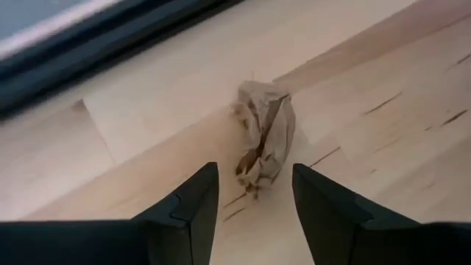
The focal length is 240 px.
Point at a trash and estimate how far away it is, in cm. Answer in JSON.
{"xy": [263, 111], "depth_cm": 12.4}
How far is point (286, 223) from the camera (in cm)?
13.6
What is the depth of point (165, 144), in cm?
13.5
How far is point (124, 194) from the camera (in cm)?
13.1
